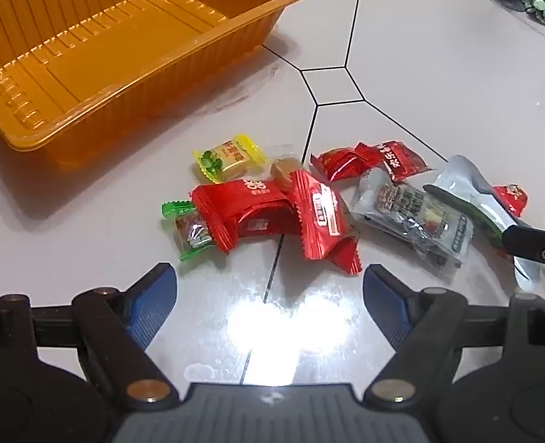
Is the camera more than 20 cm away from the silver pouch at (467, 185)?

yes

Of pixel (294, 86) and the crumpled dark red wrapper at (366, 163), which one is farther from the camera? Reply in plain English.

Pixel (294, 86), I'd say.

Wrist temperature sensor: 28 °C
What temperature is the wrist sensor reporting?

28 °C

The table at (450, 39) and the small green-ended candy at (184, 227): which of them is farther from the lens? Reply in plain English.

The table is further away.

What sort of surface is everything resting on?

It is a smooth, pale, shiny surface with thin dark lines forming a geometric pattern.

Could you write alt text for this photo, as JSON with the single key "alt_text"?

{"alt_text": "A black two-fingered gripper in front of a pile of small, shiny wrapped items, with part of an orange container at the top left."}

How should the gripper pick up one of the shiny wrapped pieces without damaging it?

Close the fingers gently around its middle so the thin wrapper isn't torn or its contents crushed.

